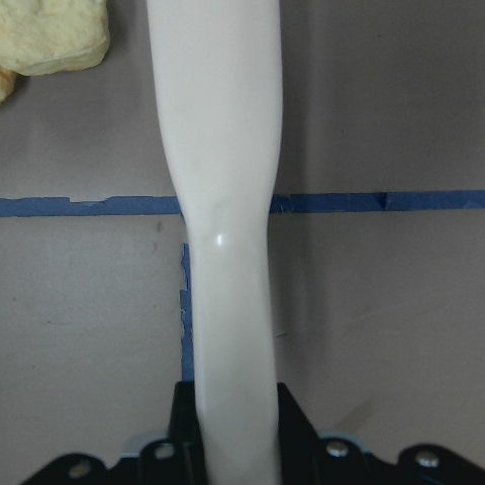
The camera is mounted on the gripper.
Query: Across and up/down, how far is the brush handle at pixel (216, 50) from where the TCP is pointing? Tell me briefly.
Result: Move the gripper 0.6 centimeters to the left and 11.4 centimeters up.
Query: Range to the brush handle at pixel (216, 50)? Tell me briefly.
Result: That's 13.0 centimeters.
